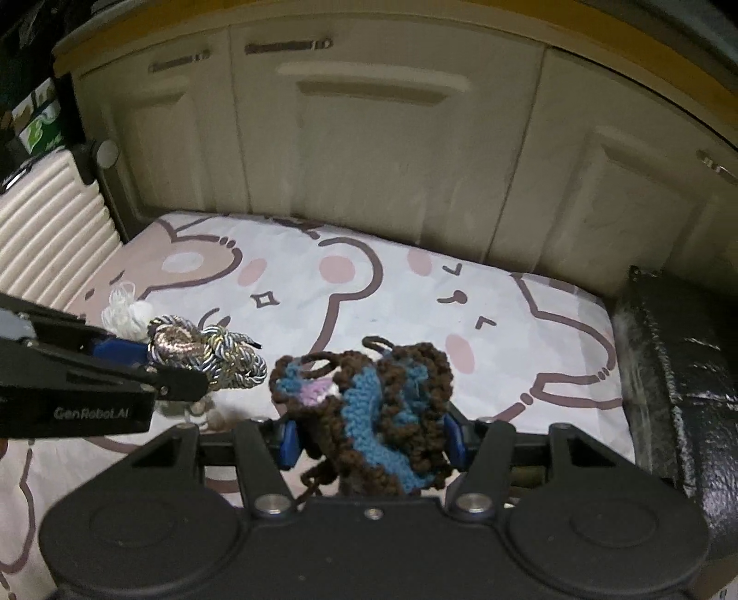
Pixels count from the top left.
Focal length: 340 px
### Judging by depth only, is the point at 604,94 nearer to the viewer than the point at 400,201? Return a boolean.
true

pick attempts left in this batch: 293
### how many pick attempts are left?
293 pick attempts

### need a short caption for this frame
Gripper holding a crocheted piece

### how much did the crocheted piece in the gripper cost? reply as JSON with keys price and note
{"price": null, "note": "can't tell the price from a photo"}

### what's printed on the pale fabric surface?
It has cartoon animal faces with brown outlines and pink cheeks.

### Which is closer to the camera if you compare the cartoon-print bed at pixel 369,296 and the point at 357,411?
point at 357,411

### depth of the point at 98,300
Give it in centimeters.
35.6

